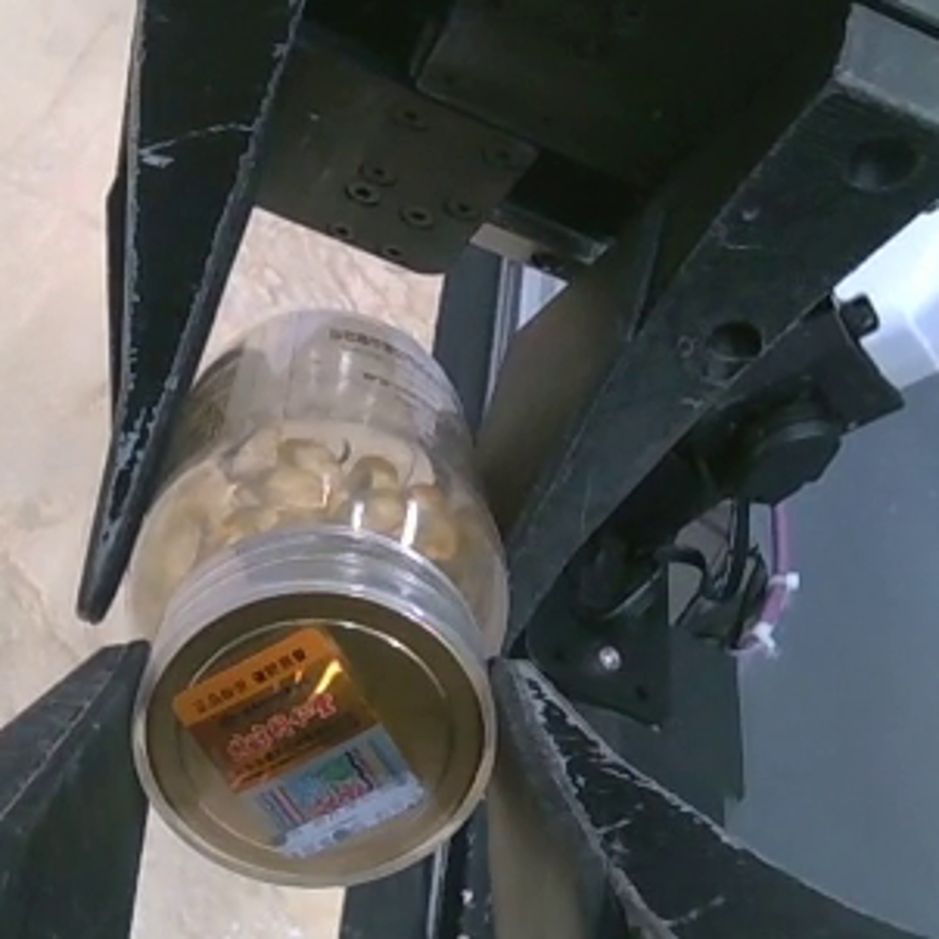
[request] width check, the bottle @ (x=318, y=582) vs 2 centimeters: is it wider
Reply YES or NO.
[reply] YES.
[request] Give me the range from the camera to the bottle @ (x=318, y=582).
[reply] Roughly 13 centimeters.
